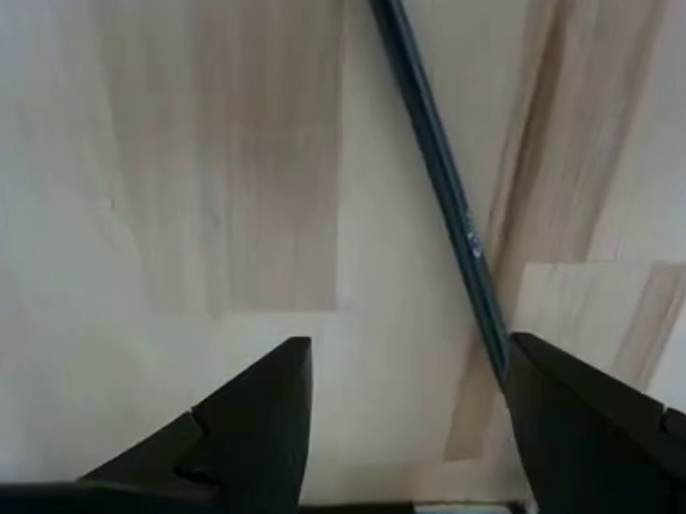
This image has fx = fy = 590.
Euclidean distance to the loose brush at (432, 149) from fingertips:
4.5cm
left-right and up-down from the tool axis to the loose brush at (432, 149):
right 0.3cm / up 3.6cm
